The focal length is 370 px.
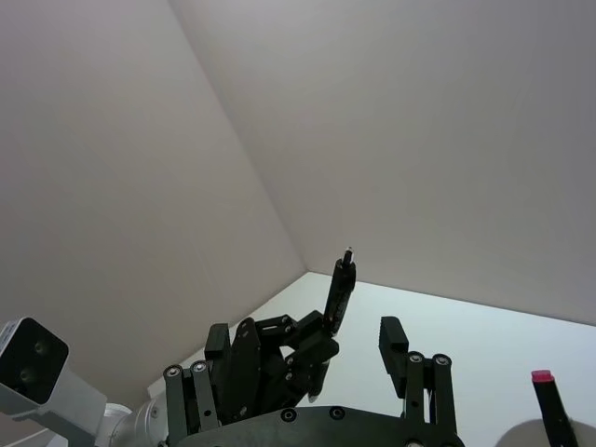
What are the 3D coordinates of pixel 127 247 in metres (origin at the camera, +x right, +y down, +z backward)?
(-0.369, 0.051, -0.800)

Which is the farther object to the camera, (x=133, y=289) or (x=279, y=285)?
(x=279, y=285)

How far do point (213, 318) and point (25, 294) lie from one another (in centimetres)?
39.4

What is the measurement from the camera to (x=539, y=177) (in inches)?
15.73

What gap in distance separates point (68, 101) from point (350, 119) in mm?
564

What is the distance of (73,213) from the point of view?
74.4cm

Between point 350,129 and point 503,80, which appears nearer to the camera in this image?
point 503,80

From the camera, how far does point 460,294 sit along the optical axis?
1.940ft

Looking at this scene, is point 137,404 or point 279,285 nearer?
point 137,404

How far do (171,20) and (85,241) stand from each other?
0.516 m

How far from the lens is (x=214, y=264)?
901mm

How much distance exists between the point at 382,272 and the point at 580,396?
38.8 centimetres

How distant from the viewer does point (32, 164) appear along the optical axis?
0.703 metres

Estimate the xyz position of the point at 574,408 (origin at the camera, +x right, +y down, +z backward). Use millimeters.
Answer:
(283, 188, -371)

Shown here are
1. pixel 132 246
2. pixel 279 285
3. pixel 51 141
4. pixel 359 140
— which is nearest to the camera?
pixel 359 140

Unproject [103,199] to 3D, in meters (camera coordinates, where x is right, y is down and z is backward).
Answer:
(-0.405, -0.051, -0.769)

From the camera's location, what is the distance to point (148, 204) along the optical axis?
2.671 feet

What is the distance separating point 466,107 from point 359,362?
0.407 metres

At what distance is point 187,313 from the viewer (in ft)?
2.882

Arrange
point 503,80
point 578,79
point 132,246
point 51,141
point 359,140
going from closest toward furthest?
point 578,79
point 503,80
point 359,140
point 51,141
point 132,246

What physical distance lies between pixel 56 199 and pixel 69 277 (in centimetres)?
16.0

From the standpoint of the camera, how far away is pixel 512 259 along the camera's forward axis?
48.2 cm

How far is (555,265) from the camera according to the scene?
1.445 feet
